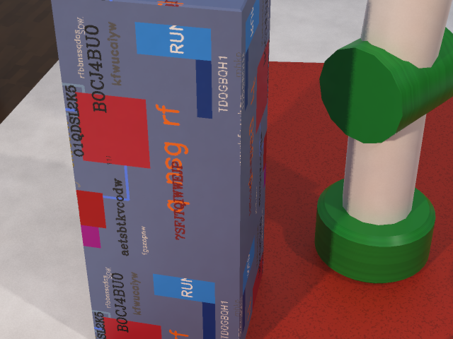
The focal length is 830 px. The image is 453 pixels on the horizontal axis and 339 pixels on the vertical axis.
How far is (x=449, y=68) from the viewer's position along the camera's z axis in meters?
0.427

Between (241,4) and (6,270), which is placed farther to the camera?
(6,270)

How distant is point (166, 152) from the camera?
36.5cm

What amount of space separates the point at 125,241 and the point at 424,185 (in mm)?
244

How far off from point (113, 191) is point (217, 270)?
63 millimetres

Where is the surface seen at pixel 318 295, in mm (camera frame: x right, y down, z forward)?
(52, 72, 472)

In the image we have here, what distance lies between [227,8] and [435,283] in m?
0.237

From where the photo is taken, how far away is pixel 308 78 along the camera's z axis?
0.686 m

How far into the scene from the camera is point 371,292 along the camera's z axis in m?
0.474

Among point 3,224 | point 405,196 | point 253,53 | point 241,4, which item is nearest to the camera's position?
point 241,4

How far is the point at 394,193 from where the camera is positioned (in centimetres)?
45.8

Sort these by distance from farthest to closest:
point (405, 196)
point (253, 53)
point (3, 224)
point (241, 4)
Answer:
point (3, 224)
point (405, 196)
point (253, 53)
point (241, 4)

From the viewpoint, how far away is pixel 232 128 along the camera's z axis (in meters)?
0.351

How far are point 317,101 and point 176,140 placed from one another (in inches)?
12.24

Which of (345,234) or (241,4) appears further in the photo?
(345,234)

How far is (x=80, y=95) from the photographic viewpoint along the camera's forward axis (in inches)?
14.08

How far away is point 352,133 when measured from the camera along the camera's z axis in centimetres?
43.6

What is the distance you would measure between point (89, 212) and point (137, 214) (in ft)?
0.079

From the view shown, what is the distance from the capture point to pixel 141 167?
372mm

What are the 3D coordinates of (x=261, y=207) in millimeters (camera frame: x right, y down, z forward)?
(19, 21, 447)

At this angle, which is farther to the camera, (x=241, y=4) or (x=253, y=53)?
(x=253, y=53)

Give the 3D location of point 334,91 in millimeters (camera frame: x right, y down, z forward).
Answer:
(56, -41, 433)

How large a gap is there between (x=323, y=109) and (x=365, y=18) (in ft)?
0.752
